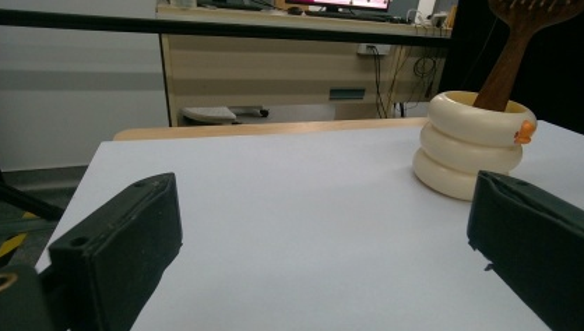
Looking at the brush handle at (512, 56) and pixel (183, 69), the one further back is pixel (183, 69).
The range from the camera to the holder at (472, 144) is 30cm.
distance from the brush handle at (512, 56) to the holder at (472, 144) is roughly 10cm
